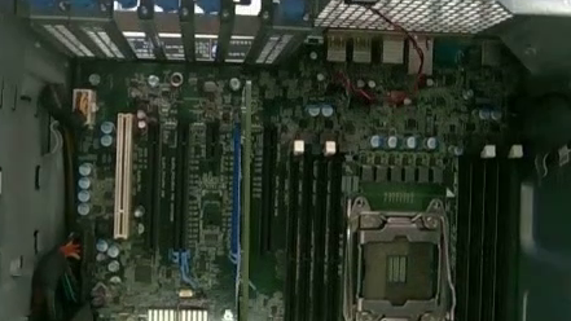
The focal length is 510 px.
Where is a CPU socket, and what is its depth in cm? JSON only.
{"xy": [396, 262], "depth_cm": 36.7}
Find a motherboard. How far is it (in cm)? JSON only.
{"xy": [311, 199], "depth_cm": 36.6}
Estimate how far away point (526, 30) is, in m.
0.297
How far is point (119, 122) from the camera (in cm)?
34.9
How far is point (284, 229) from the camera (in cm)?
36.7
